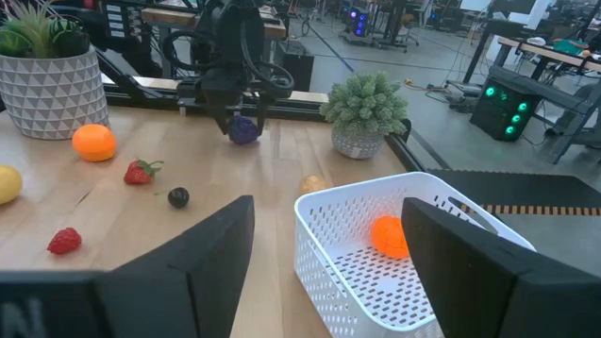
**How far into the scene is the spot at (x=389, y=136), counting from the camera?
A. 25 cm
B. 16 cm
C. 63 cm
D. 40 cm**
C

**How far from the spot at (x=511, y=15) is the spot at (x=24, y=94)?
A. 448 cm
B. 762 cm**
A

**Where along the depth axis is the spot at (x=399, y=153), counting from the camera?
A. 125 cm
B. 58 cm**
B

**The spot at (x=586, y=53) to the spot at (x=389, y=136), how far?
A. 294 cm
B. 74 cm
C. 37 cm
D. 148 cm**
A

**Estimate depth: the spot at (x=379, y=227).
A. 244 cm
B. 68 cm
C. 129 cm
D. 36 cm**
D

